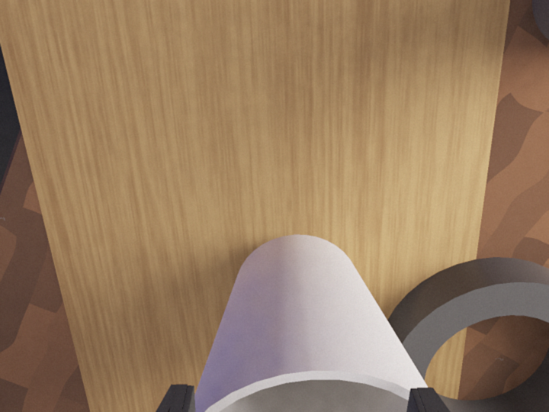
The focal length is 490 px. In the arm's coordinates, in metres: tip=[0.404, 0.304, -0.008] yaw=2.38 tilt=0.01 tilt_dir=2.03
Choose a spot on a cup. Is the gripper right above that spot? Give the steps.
Cup: at (304, 336)
Where the gripper would land: (295, 328)
Gap right in the picture ≈ 0.002 m
Gap up in the picture ≈ 0.005 m
Picture right, in the arm's axes = (cos(yaw), sin(yaw)) = (cos(2.38), sin(2.38)) = (-0.724, 0.690)
Picture up, in the arm's axes = (-sin(yaw), cos(yaw)) = (-0.690, -0.724)
Move = gap right × picture right + gap up × picture up = 0.002 × (-0.724, 0.690) + 0.005 × (-0.690, -0.724) = (-0.005, -0.002) m
New position = tip + move = (0.404, 0.304) + (-0.005, -0.002) = (0.399, 0.302) m
Distance to move = √((-0.005)² + (-0.002)²) = 0.005 m
Lined up (within 0.02 m)? 0.005 < 0.02, so yes
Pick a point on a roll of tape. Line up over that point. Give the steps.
Roll of tape: at (471, 304)
Where the gripper would land: (295, 328)
Gap right in the picture ≈ 0.088 m
Gap up in the picture ≈ -0.030 m (as if seen from straight overhead; perspective puts the point's pixel above the landing spot)
Picture right, in the arm's axes = (cos(yaw), sin(yaw)) = (cos(2.38), sin(2.38)) = (-0.724, 0.690)
Picture up, in the arm's axes = (-sin(yaw), cos(yaw)) = (-0.690, -0.724)
Move = gap right × picture right + gap up × picture up = 0.088 × (-0.724, 0.690) + (-0.030) × (-0.690, -0.724) = (-0.043, 0.082) m
New position = tip + move = (0.404, 0.304) + (-0.043, 0.082) = (0.361, 0.386) m
Distance to move = √((-0.043)² + 0.082²) = 0.093 m
Already lined up (within 0.02 m)? 0.093 ≥ 0.02, so no
